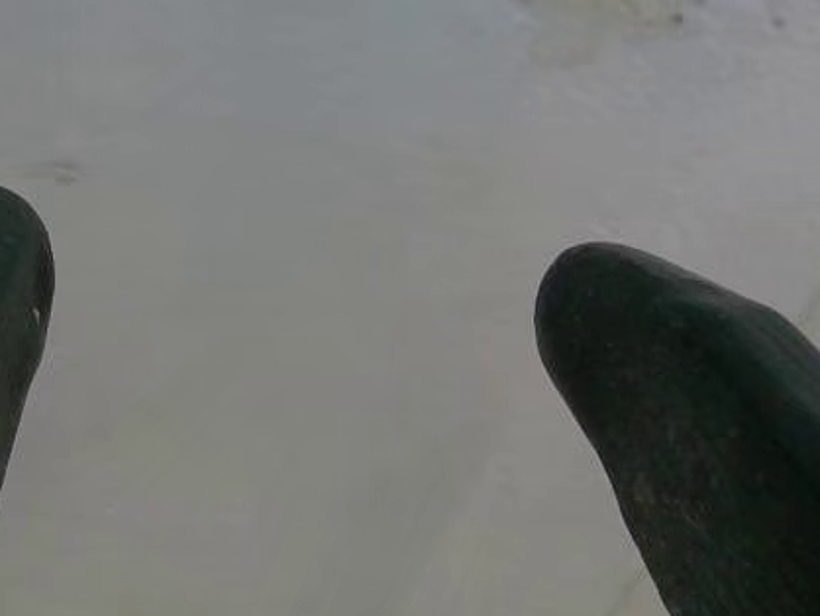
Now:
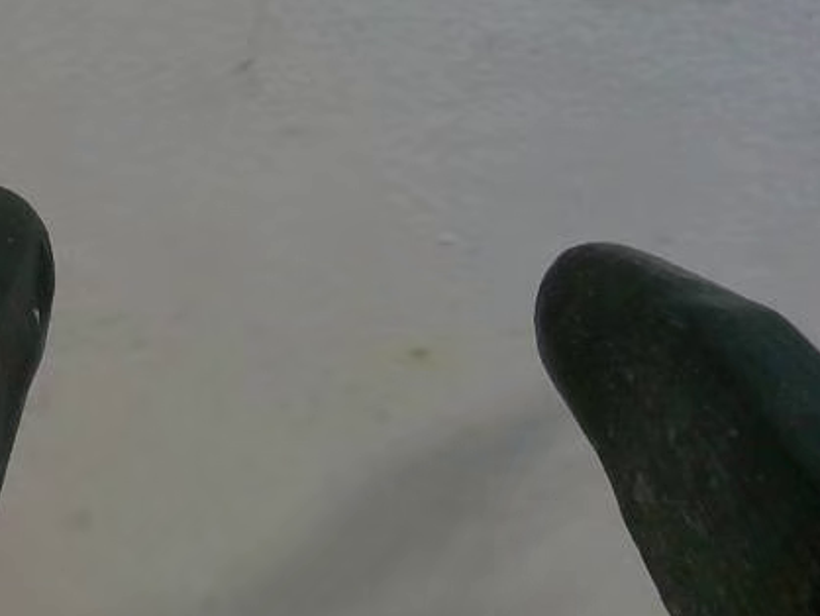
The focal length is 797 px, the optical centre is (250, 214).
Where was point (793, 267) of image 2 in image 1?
[124, 80]
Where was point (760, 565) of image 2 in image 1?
on the gripper
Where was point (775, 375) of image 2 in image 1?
on the gripper
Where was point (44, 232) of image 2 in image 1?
on the gripper
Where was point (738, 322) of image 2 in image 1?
on the gripper
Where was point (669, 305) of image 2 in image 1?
on the gripper
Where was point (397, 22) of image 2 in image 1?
out of view
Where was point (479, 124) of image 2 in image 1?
out of view
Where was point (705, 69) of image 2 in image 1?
out of view
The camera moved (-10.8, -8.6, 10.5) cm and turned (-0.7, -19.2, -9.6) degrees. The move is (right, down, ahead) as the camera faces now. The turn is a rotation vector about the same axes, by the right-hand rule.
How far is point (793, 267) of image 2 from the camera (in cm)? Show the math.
Same point in image 1: (124, 80)
Lens distortion: small
Corrected for the turn = (124, 80) rotated by (0.7, 19.2, 9.6) degrees = (418, 72)
Disparity in x = 418 − 793 = -375 px
Pixels from centre = 418 − 250 = 168 px
Depth = (focal length × move right − pixels from centre × move ahead) ÷ disparity = (797 × (-10.8) − 168 × 10.5) ÷ (-375) = (-8607.6 − 1764) ÷ (-375) = -10371.6 ÷ (-375) = 27.7 cm
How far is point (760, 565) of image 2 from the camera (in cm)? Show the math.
Same point in image 1: it moves with the camera, so can't triangulate
Depth ≈ 6.4 cm
